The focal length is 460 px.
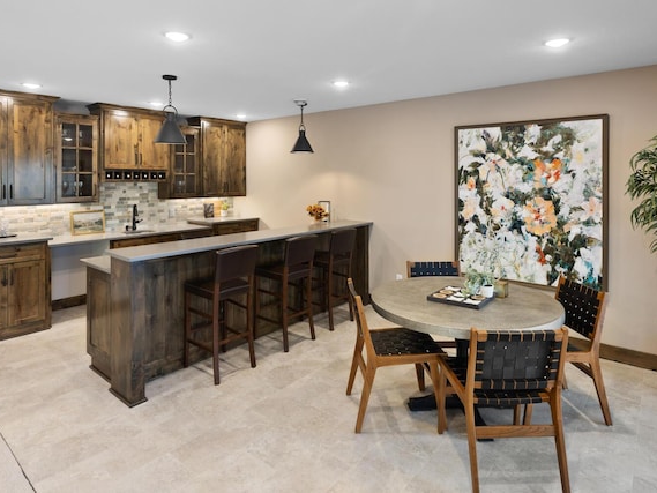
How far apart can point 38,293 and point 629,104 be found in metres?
5.62

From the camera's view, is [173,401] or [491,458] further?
[173,401]

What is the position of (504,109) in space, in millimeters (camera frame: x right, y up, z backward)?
(1684, 1320, -4428)

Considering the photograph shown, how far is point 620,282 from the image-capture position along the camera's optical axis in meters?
3.89

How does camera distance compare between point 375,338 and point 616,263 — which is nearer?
point 375,338

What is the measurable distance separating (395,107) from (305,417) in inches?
142

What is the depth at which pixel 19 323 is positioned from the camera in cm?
440

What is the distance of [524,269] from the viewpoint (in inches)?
173

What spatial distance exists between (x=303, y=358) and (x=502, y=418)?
5.44ft

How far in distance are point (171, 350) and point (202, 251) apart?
0.86 meters

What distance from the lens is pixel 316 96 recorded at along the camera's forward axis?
488 cm

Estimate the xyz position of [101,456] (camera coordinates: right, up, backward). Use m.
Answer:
(-1.26, -1.17, -2.52)

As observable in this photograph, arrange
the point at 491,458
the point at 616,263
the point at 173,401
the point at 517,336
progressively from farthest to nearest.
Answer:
the point at 616,263
the point at 173,401
the point at 491,458
the point at 517,336

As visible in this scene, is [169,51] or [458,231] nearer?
[169,51]

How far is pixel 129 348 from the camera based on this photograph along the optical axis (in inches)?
122

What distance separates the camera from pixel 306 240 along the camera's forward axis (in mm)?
4196

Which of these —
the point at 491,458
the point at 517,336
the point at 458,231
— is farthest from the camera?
the point at 458,231

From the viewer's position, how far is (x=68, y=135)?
508 centimetres

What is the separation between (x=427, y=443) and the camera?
267 cm

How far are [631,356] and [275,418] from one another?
303cm

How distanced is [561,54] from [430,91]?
1.47 m

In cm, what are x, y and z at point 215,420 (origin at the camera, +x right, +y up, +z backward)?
(-72, -111, -291)

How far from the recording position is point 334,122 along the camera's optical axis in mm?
5787
